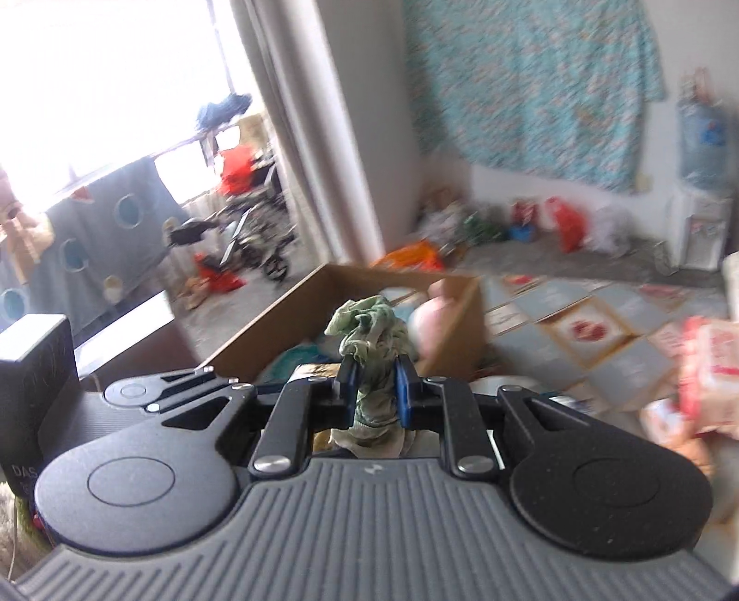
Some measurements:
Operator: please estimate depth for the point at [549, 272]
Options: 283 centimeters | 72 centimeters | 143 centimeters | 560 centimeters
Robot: 143 centimeters
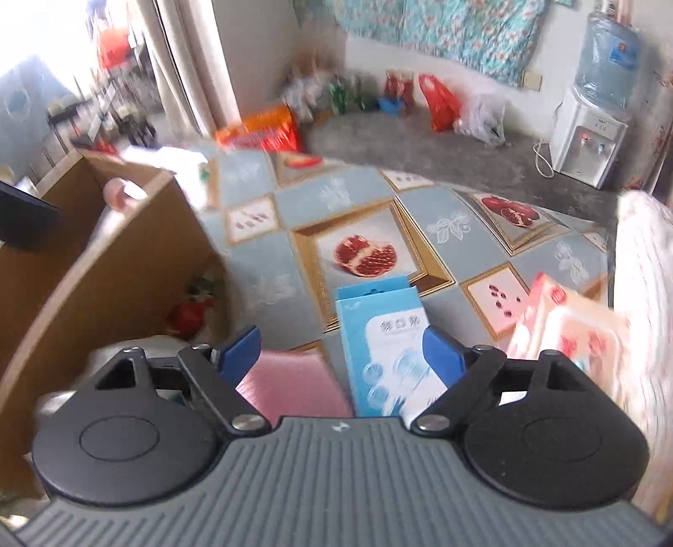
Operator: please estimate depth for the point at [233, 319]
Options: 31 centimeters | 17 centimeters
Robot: 31 centimeters
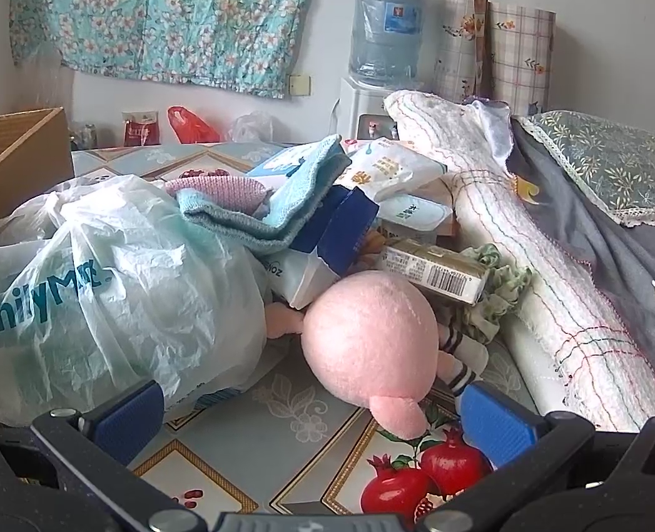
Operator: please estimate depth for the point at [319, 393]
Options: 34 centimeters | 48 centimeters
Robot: 34 centimeters
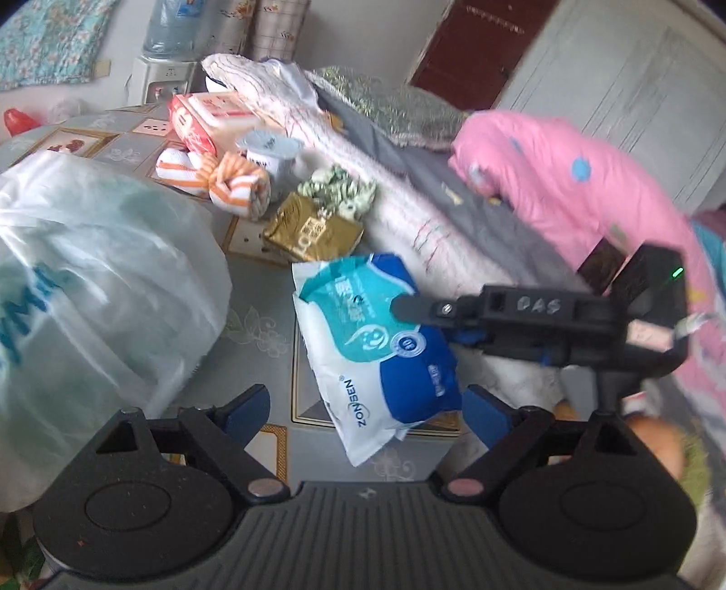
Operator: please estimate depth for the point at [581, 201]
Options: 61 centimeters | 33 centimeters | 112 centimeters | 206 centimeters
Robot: 61 centimeters
